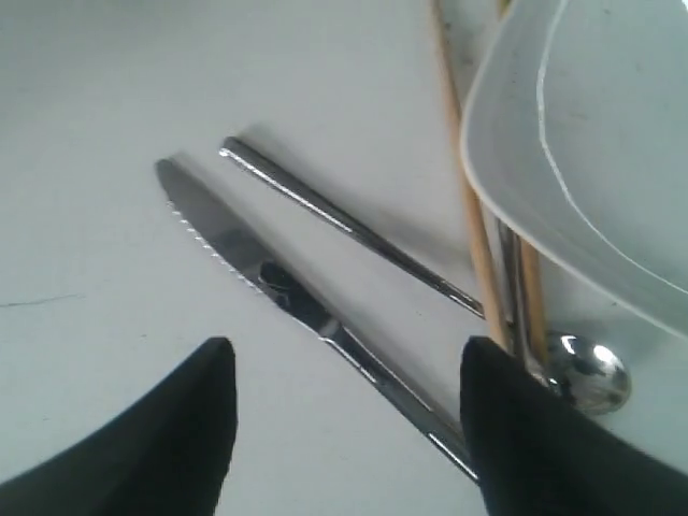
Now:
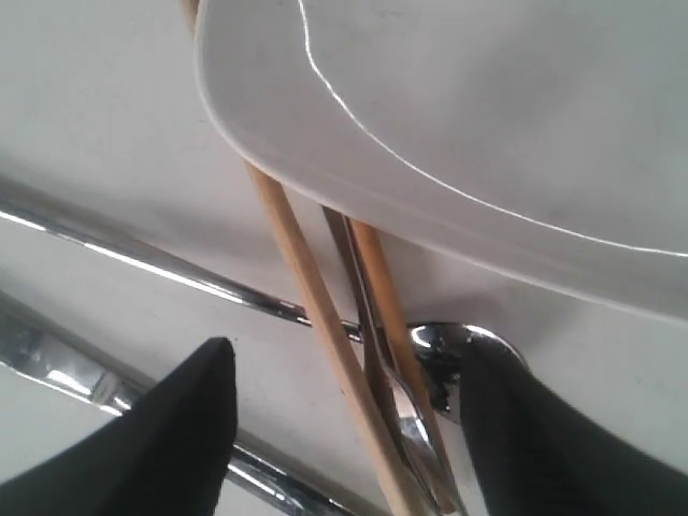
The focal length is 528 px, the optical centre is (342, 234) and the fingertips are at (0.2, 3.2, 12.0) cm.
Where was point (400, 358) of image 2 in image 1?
[539, 354]
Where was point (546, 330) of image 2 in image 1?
[642, 354]
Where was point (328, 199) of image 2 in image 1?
[524, 230]
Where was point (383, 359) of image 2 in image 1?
[528, 353]
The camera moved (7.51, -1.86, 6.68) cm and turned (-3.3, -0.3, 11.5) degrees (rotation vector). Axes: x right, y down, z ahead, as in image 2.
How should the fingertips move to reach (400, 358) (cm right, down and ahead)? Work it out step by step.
In image 1: (539, 354)
Lens distortion: small
Without the rotation = (539, 354) rotated by (3.3, 0.3, -11.5) degrees = (557, 281)
Parallax in x = 557 − 400 = 157 px
Pixels from centre = 557 − 342 = 215 px
Depth = (focal length × move right − pixels from centre × move ahead) ÷ parallax = (528 × 7.51 − 215 × 6.68) ÷ 157 = (3965.28 − 1436.2) ÷ 157 = 2529.08 ÷ 157 = 16.1 cm
Right of the camera = (x − centre x) × depth ÷ focal length = (400 − 342) × 16.1 ÷ 528 = 1.8 cm
Down from the camera = (y − centre y) × depth ÷ focal length = (358 − 234) × 16.1 ÷ 528 = 3.8 cm
From the fingertips = (right, down, depth) − fingertips = (1.8, 3.8, 16.1) − (0.2, 3.2, 12.0) = (1.6, 0.6, 4.1) cm
If I closed now, would that point be between the fingertips? no
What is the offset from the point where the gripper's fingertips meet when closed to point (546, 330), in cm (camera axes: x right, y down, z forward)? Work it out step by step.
In image 1: (642, 354)
Lens distortion: small
Without the rotation = (642, 354) rotated by (3.3, 0.3, -11.5) degrees = (658, 261)
Parallax in x = 658 − 546 = 112 px
Pixels from centre = 658 − 342 = 316 px
Depth = (focal length × move right − pixels from centre × move ahead) ÷ parallax = (528 × 7.51 − 316 × 6.68) ÷ 112 = (3965.28 − 2110.88) ÷ 112 = 1854.4 ÷ 112 = 16.6 cm
Right of the camera = (x − centre x) × depth ÷ focal length = (546 − 342) × 16.6 ÷ 528 = 6.4 cm
Down from the camera = (y − centre y) × depth ÷ focal length = (330 − 234) × 16.6 ÷ 528 = 3.0 cm
From the fingertips = (right, down, depth) − fingertips = (6.4, 3.0, 16.6) − (0.2, 3.2, 12.0) = (6.2, -0.2, 4.6) cm
If I closed now, would that point be between the fingertips? no
